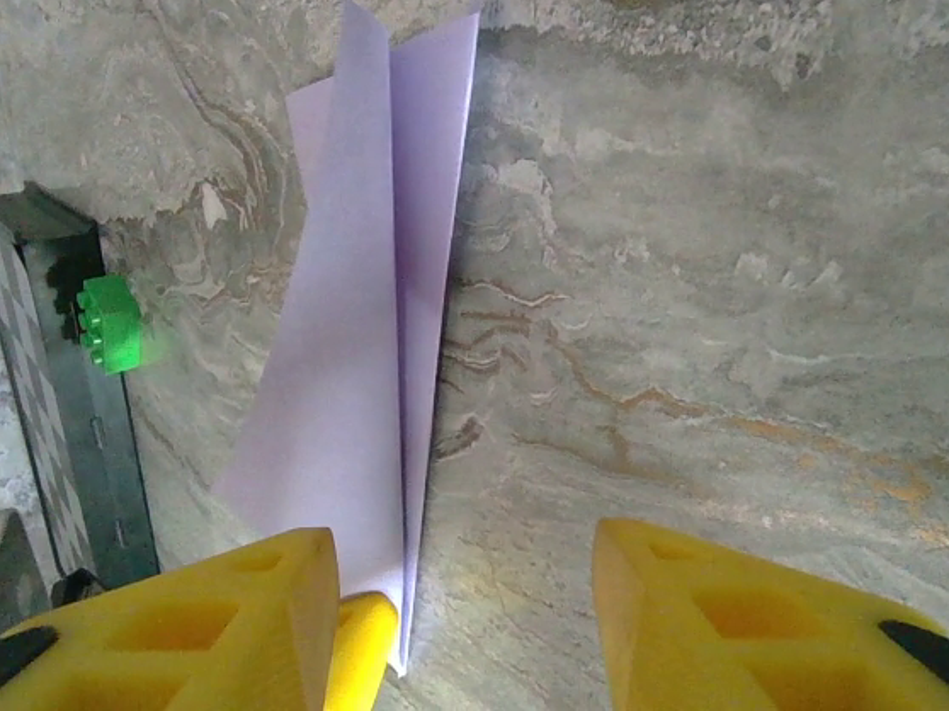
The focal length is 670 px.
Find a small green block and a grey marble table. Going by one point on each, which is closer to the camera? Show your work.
Small green block: at (111, 320), depth ≈ 36.4 cm
Grey marble table: at (728, 235), depth ≈ 10.9 cm
Compare the depths: 10.9 < 36.4
Closer: grey marble table
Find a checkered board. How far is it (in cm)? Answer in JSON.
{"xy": [68, 405], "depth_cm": 41.1}
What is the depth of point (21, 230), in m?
0.387
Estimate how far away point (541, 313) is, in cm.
14.4
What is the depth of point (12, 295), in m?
0.439
